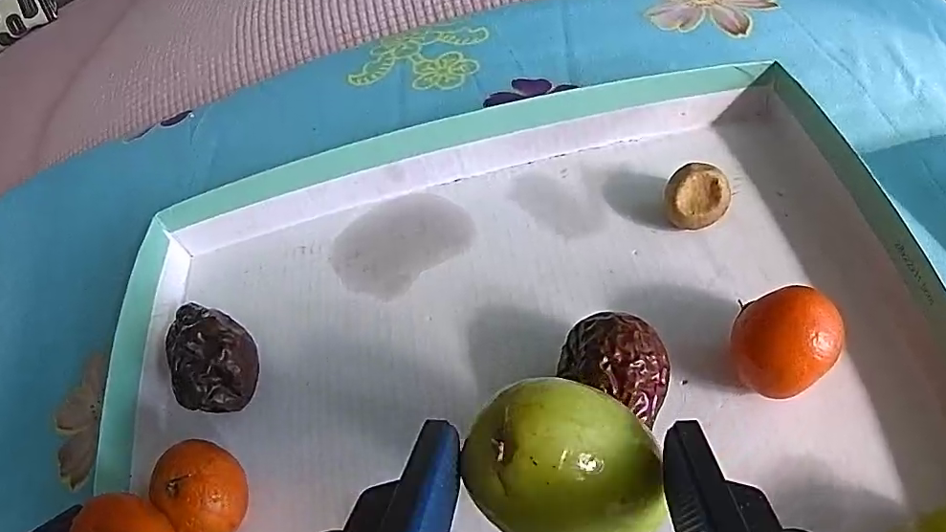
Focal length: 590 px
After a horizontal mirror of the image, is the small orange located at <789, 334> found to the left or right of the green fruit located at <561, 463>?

left

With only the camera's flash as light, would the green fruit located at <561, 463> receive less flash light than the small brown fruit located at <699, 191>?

no

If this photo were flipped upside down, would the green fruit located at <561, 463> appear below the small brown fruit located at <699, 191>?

no

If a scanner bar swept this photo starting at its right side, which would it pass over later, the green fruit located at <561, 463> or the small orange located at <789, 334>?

the green fruit

